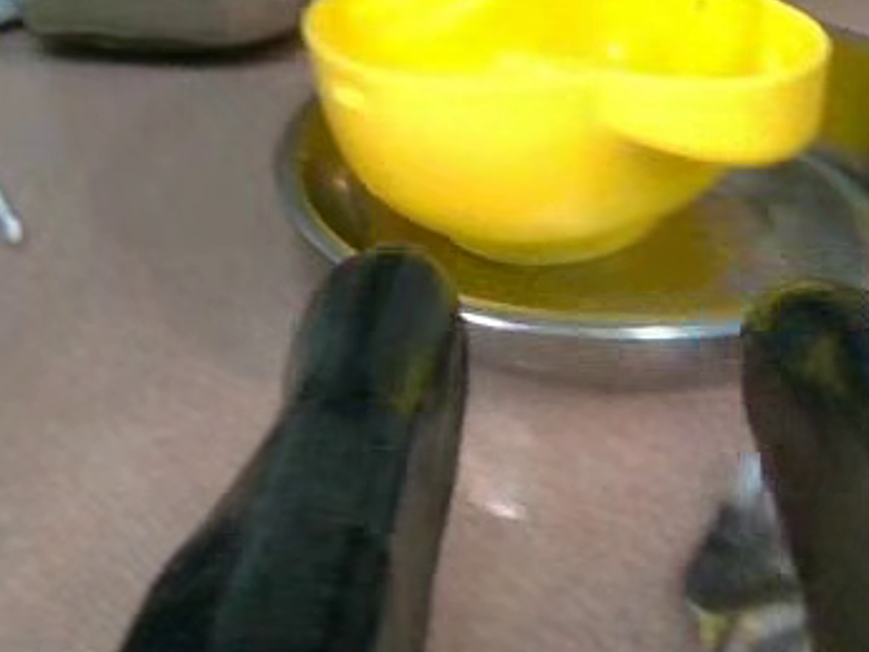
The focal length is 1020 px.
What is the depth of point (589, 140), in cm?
19.5
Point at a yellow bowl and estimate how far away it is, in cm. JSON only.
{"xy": [534, 89], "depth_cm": 18.9}
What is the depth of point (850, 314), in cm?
9.4
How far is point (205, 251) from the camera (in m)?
0.260
